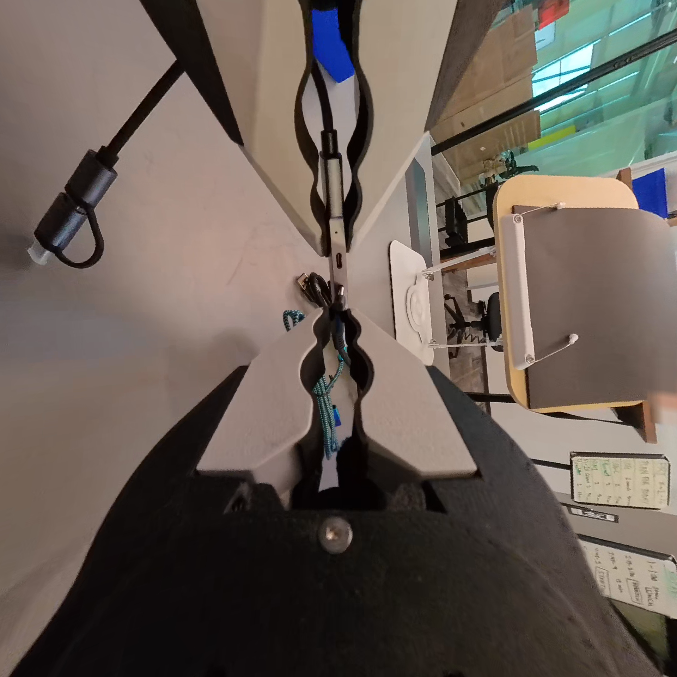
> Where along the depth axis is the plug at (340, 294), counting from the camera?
Seen from the camera, the plug at (340, 294) lies at a depth of 14.1 centimeters.
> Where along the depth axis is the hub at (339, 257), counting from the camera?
Seen from the camera, the hub at (339, 257) lies at a depth of 13.8 centimeters.
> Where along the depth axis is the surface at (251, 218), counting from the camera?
Seen from the camera, the surface at (251, 218) lies at a depth of 25.0 centimeters.
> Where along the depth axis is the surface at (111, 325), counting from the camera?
Seen from the camera, the surface at (111, 325) lies at a depth of 16.5 centimeters.
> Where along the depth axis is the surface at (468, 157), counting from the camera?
Seen from the camera, the surface at (468, 157) lies at a depth of 352.6 centimeters.
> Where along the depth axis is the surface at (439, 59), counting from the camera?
Seen from the camera, the surface at (439, 59) lies at a depth of 8.1 centimeters.
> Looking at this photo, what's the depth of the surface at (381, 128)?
The camera sees the surface at (381, 128) at a depth of 9.4 centimeters.
